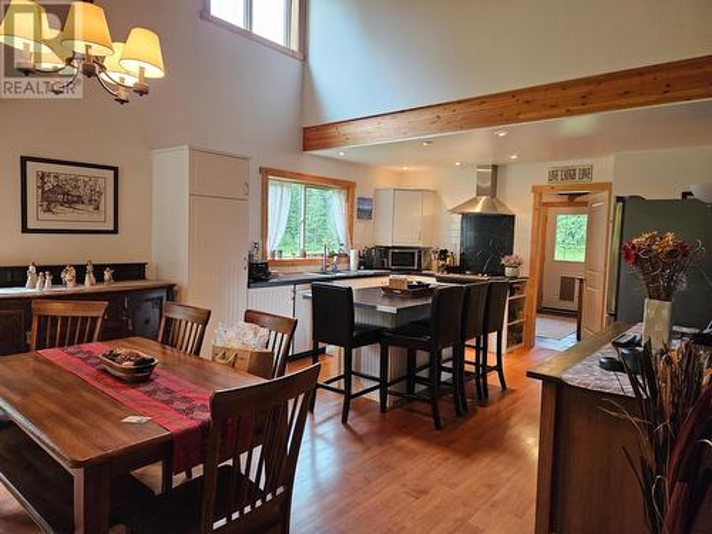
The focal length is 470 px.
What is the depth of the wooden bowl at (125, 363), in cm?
195.6
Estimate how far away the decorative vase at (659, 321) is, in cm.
204.5
